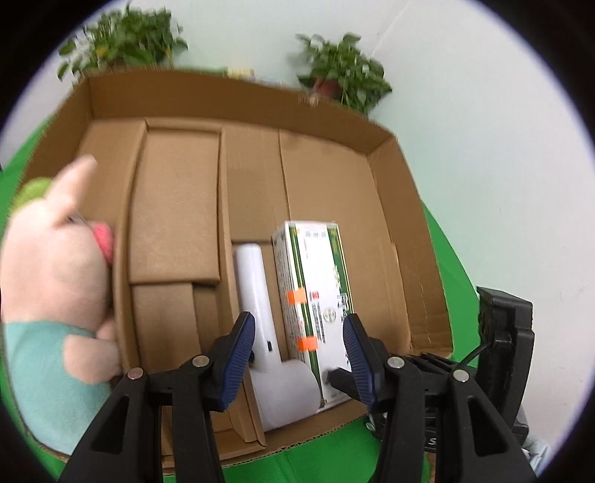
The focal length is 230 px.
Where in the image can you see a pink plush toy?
[51, 275]

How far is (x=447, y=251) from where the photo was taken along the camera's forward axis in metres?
0.531

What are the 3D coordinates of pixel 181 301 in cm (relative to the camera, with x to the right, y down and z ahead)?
(-8.2, 3.5, 14.4)

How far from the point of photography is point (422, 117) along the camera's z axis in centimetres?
63.0

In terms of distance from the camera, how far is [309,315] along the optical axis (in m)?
0.195

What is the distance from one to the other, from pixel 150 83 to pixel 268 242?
0.229 m

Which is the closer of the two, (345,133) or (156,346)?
(156,346)

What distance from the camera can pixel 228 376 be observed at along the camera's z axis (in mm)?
71

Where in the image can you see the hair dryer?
(268, 334)

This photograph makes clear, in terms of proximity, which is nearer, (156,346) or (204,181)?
(156,346)

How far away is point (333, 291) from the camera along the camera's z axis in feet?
0.697

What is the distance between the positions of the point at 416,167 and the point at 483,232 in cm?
32.9

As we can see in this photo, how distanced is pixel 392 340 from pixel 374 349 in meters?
0.232

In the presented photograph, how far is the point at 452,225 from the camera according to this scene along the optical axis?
584mm

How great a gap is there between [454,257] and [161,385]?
680 mm

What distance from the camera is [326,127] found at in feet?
0.970

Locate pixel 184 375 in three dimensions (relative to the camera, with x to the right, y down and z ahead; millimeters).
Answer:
(-39, 43, 64)

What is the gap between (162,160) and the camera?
0.498ft

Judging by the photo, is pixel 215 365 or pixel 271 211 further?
pixel 271 211
